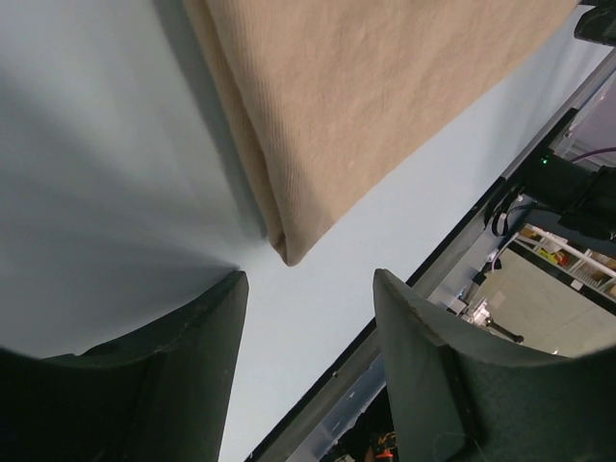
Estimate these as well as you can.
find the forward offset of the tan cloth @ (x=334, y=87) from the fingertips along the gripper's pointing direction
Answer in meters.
0.016 meters
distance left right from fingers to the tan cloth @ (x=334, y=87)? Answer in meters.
right by 0.010 meters
